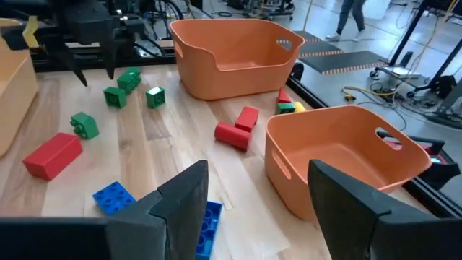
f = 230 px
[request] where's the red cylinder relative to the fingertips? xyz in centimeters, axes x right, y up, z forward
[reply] (-1.7, 1.3, 28.2)
